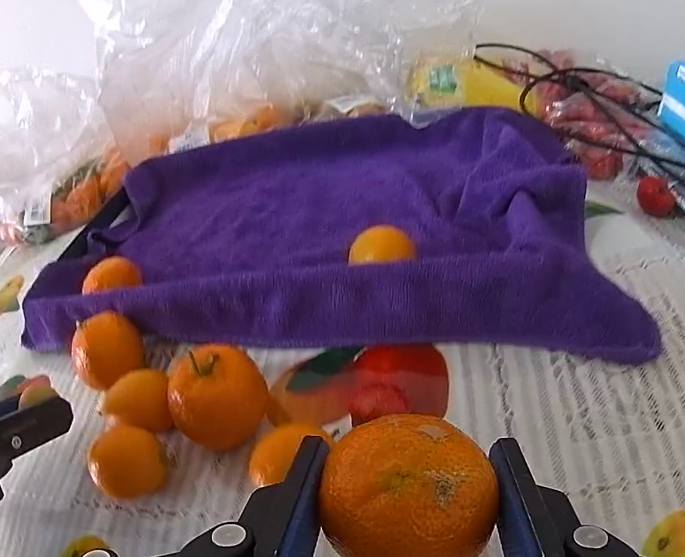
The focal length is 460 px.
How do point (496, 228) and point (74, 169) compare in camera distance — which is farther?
point (74, 169)

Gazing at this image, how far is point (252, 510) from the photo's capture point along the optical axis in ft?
0.275

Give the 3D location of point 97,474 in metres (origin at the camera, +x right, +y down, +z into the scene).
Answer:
(-0.108, 0.078, 0.163)

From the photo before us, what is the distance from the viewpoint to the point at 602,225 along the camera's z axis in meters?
0.243

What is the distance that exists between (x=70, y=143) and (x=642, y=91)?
490 millimetres

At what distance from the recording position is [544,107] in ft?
1.048

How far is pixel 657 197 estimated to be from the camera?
0.787ft

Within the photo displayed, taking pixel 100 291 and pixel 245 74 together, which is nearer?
pixel 100 291

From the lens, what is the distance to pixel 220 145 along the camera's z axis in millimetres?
397

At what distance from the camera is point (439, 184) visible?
1.016 feet

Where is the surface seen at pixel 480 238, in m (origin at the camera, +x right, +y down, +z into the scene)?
(0.076, -0.023, 0.248)

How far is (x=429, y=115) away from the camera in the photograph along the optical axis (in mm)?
311

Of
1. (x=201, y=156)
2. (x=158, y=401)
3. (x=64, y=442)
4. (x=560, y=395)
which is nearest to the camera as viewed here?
(x=560, y=395)

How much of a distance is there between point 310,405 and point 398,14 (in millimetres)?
285

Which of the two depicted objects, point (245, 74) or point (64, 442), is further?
point (245, 74)

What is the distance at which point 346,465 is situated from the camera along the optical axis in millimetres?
96

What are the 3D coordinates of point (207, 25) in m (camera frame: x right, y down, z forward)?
(-0.115, -0.206, 0.321)

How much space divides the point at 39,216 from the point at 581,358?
49.4 cm

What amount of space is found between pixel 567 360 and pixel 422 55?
27.9 centimetres

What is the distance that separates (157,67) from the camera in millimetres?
339

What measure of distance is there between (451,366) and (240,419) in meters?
0.093

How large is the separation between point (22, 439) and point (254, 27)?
0.324m

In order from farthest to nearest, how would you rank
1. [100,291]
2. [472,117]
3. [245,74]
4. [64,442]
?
1. [245,74]
2. [472,117]
3. [100,291]
4. [64,442]
